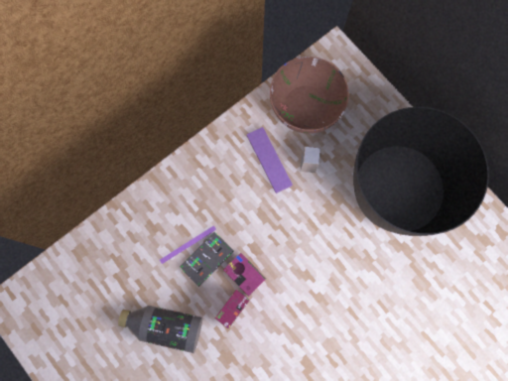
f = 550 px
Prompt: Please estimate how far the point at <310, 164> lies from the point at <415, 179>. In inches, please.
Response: About 8.5 in.

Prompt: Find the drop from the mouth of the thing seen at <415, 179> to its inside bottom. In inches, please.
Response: About 5.7 in.

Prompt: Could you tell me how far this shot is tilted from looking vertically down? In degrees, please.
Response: About 12 degrees.

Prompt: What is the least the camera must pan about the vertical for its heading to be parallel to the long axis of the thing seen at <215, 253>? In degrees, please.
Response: About 44 degrees.

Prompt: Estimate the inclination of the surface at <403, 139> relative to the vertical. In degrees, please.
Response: About 12 degrees.

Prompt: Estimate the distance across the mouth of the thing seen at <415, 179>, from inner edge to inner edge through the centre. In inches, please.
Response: About 8.5 in.

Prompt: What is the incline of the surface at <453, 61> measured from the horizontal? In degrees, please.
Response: About 90 degrees.

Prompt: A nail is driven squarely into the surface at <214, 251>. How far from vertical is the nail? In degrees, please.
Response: About 0 degrees.

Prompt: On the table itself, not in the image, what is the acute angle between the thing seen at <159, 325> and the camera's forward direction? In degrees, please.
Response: About 78 degrees.

